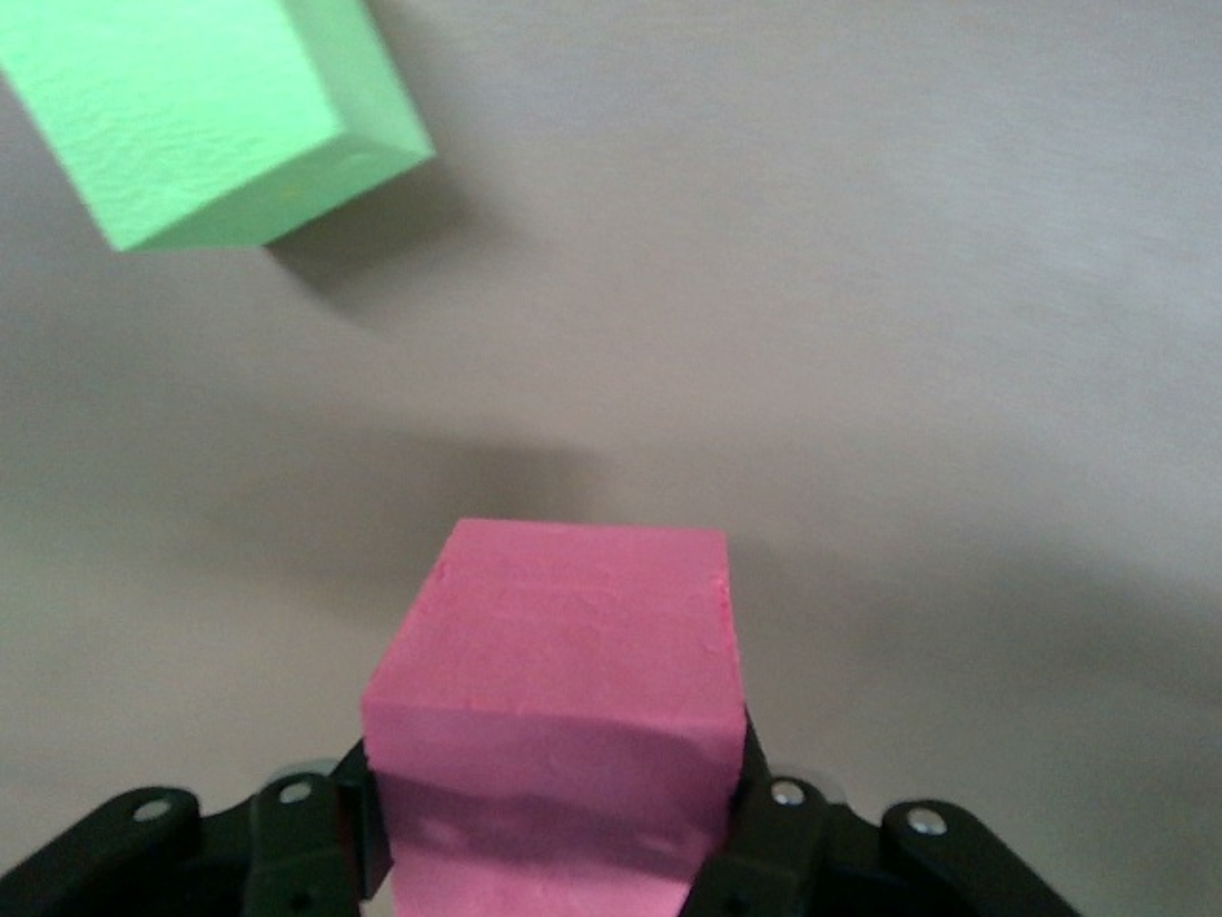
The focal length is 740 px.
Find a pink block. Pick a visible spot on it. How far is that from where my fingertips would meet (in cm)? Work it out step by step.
Where the fingertips would meet: at (570, 746), depth ≈ 16.4 cm
Pink block: at (554, 707), depth ≈ 10.9 cm
Forward = object depth − fingertip depth = 10.9 − 16.4 = -5.5 cm
Right of the fingertips ≈ 0.1 cm
Down from the fingertips ≈ -2.7 cm
Total distance = √(forward² + right² + down²) = √((-5.5)² + 0.1² + (-2.7)²) = 6.1 cm
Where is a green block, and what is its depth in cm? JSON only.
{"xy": [205, 123], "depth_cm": 14.7}
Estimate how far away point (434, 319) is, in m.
0.22
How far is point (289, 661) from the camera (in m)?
0.26
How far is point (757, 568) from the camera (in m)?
0.24
